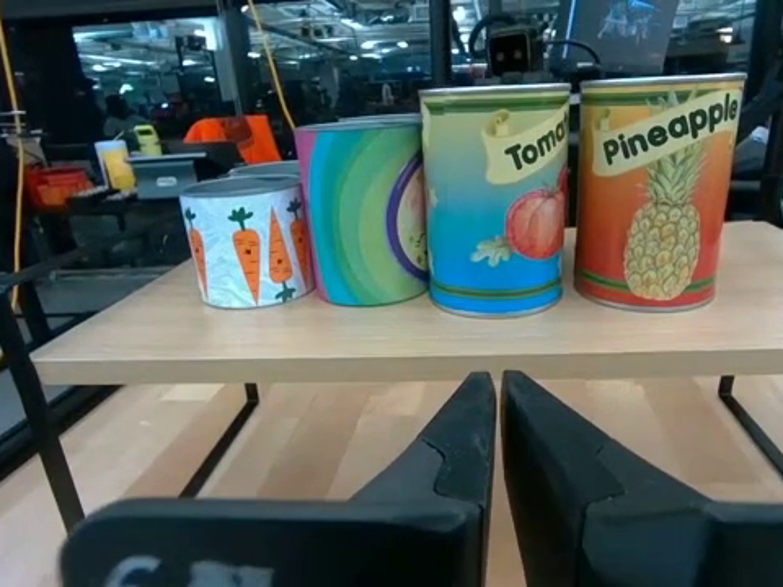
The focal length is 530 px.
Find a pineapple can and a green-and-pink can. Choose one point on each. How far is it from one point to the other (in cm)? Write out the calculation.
Pineapple can: at (659, 194), depth ≈ 21.7 cm
Green-and-pink can: at (366, 212), depth ≈ 24.8 cm
Difference across the image ≈ 12.5 cm
Depth difference = 24.8 − 21.7 = 3.1 cm
Total distance = √(difference across the image² + depth difference²) = √(12.5² + 3.1²) = 12.9 cm
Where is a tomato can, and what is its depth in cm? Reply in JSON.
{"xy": [491, 206], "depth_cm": 22.7}
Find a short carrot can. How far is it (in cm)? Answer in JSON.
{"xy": [243, 242], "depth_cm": 25.8}
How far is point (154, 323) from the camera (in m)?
0.26
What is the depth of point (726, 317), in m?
0.23
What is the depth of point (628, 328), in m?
0.23
